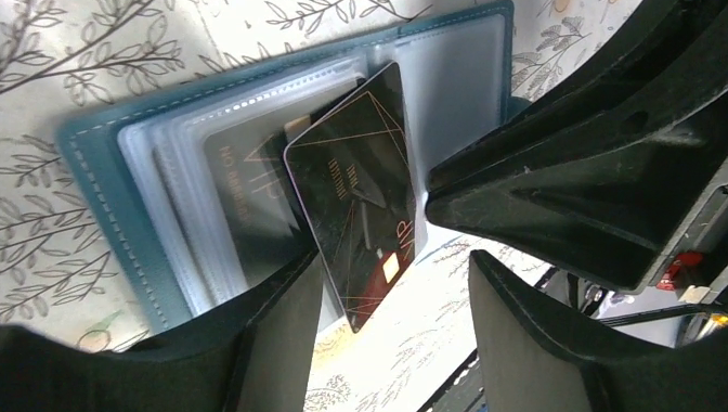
* **depth of point (155, 4) (metres):** 0.11
* **point (450, 245) depth estimate (metres):** 0.23
* **point (117, 262) vs point (503, 26) farther:** point (503, 26)
* **point (297, 408) depth estimate (metres):** 0.11
* **distance camera to point (507, 13) (metres):** 0.18
* **lens-to-point (290, 351) distance (metres):** 0.10
